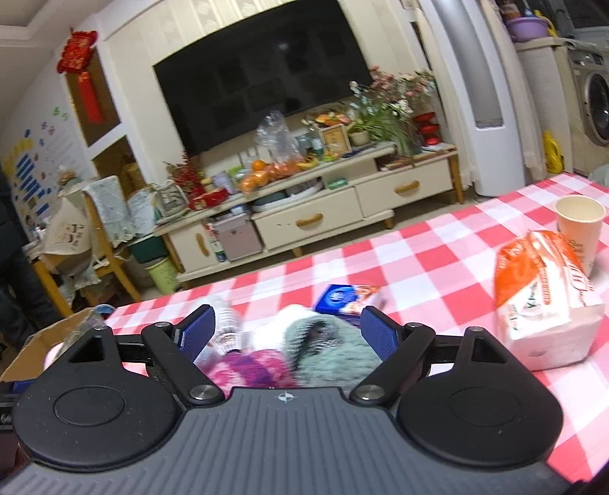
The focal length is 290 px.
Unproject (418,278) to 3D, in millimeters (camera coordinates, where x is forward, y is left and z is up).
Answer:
(315, -151, -42)

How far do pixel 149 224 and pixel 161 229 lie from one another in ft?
0.790

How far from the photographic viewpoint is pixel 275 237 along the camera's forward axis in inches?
54.35

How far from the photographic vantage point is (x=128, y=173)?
1594 millimetres

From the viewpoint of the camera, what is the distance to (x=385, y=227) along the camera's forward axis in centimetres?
134.1

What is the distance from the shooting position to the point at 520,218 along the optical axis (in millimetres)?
315

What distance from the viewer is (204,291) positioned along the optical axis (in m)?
0.505

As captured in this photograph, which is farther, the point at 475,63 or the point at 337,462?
the point at 475,63

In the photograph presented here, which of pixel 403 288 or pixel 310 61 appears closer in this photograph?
pixel 403 288

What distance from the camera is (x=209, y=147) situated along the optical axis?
57.65 inches

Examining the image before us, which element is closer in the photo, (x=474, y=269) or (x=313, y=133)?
(x=474, y=269)

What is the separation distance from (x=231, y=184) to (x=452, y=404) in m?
1.482

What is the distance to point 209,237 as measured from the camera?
143.1 cm

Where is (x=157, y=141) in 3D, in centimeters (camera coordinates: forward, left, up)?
(149.9, 80.8, 61.4)

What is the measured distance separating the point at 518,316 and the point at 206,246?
1.440 metres

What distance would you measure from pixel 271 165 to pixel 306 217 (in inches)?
11.62

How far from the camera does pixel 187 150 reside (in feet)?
4.832

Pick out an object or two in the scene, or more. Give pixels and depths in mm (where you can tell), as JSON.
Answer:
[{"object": "paper cup", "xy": [580, 224]}, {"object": "grey-green knit", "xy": [327, 345], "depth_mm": 197}, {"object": "blue snack packet", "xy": [338, 299], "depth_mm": 300}, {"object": "orange-and-white tissue pack", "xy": [540, 300]}]
